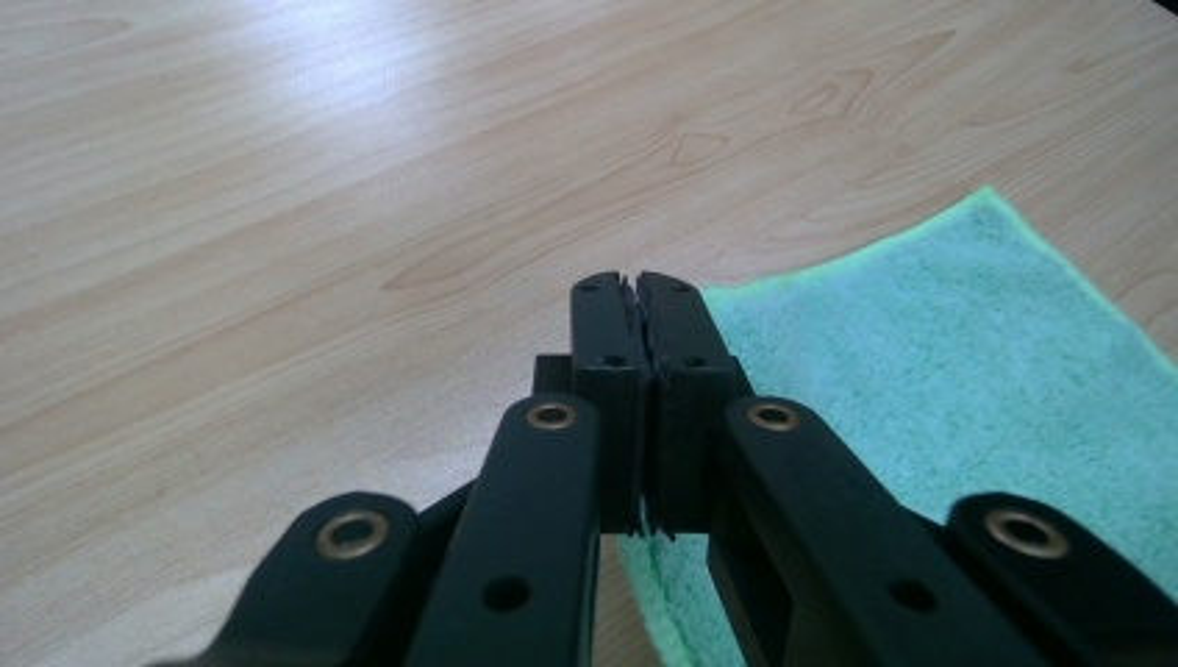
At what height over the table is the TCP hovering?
7.7 cm
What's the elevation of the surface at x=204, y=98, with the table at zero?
0.0 cm
